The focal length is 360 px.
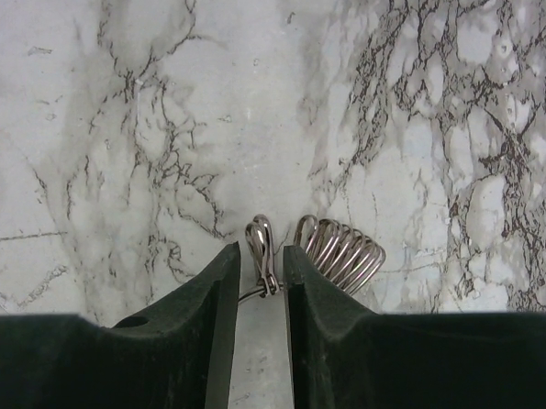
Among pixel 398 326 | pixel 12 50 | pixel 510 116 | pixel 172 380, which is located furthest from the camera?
pixel 510 116

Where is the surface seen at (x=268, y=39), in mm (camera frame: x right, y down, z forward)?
(-2, -80, 175)

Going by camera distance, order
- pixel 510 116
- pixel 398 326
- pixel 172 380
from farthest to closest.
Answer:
pixel 510 116, pixel 172 380, pixel 398 326

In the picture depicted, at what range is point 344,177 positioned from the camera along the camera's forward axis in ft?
0.59

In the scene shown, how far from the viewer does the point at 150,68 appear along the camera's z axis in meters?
0.17

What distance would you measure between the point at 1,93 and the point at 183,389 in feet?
0.54

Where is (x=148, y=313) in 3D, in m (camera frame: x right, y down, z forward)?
(-0.028, 0.024, 0.080)

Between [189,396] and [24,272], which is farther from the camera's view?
[24,272]

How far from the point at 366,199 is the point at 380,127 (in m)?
0.04

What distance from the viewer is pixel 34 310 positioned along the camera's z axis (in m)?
0.16

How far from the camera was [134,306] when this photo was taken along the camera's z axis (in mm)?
167

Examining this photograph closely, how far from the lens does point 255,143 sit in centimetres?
17.4

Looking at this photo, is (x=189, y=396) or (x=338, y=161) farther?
(x=338, y=161)

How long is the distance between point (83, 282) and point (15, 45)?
0.359 ft

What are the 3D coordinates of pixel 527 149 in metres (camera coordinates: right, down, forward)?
(0.140, -0.031, 0.195)

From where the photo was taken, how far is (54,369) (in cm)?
3.1

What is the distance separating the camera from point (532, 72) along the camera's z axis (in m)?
0.20

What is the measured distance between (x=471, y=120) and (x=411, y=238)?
0.07 m

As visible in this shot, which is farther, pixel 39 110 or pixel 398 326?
pixel 39 110

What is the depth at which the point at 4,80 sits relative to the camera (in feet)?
0.52

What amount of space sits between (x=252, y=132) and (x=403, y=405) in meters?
0.15

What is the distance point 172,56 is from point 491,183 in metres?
0.18

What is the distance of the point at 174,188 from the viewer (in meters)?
0.17
